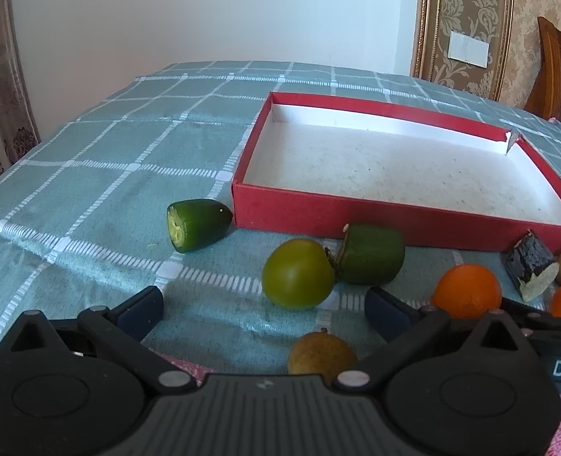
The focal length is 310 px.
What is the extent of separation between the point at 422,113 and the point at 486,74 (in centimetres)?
79.5

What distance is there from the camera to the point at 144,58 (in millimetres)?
711

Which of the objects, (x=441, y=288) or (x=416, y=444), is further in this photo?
(x=441, y=288)

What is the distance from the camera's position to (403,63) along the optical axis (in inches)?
30.16

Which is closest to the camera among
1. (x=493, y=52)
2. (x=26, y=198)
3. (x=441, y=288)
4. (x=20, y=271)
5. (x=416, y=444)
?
(x=416, y=444)

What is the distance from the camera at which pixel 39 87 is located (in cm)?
66.9

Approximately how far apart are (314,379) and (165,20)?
2.948 feet

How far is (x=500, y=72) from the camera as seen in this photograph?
2.466ft

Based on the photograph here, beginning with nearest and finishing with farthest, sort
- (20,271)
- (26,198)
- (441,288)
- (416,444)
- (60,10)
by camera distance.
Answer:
(416,444) < (441,288) < (20,271) < (26,198) < (60,10)

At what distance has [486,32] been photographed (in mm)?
660

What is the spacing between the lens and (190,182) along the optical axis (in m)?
0.237

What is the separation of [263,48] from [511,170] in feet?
2.347

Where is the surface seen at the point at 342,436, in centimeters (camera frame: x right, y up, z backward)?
(1.2, -3.8, -4.6)

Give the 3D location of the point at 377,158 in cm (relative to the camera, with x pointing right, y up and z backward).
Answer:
(9.0, 6.4, -27.0)

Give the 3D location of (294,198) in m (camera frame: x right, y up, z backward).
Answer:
(0.008, 0.017, -0.168)

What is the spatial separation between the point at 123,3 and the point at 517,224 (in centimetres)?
95.4

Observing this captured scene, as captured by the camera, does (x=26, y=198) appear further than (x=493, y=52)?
No

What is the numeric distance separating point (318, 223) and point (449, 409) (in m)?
0.139

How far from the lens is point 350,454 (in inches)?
1.62

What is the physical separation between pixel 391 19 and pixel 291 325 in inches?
36.83

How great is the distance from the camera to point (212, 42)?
71.8 centimetres

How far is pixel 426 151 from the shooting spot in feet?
0.948

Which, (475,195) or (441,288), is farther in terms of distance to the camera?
(475,195)
